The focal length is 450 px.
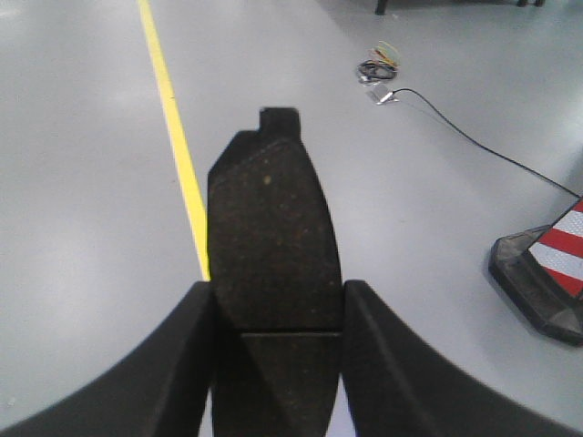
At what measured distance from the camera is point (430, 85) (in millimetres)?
2252

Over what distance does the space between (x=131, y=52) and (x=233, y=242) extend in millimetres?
2380

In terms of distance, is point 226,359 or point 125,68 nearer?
point 226,359

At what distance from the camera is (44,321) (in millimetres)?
1197

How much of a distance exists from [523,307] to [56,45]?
232.5cm

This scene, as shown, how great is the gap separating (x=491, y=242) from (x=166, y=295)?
1.07 meters

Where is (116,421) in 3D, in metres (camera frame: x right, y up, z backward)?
(-0.024, -0.033, -0.068)

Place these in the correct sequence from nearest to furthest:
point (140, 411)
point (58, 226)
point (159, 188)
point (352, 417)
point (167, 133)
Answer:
point (140, 411) < point (352, 417) < point (58, 226) < point (159, 188) < point (167, 133)

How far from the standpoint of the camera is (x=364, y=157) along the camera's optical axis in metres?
1.80

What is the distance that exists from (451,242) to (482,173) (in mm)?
434

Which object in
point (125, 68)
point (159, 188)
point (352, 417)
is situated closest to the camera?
point (352, 417)

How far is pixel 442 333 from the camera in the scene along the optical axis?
1263 millimetres

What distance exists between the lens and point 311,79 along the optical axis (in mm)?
2203

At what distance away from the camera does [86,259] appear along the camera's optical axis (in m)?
1.34

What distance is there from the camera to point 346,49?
245.8 centimetres

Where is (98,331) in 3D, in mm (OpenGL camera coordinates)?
(-471, -347, -1188)

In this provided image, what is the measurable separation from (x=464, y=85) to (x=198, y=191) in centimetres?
151.0

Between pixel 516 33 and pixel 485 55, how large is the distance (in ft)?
1.45

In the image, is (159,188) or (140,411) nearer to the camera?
(140,411)

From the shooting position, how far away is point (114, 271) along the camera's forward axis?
1321 mm

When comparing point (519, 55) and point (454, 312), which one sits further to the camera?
point (519, 55)

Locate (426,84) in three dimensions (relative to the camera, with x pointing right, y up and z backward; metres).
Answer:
(0.741, 0.580, -2.257)

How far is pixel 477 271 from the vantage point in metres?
1.43
